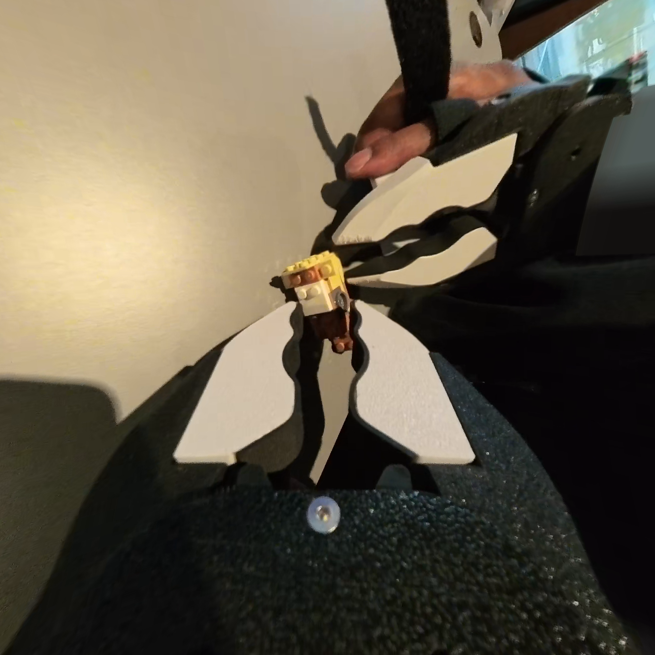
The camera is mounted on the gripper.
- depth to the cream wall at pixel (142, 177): 0.109 m
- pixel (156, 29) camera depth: 0.112 m
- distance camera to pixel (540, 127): 0.124 m
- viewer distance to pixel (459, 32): 0.295 m
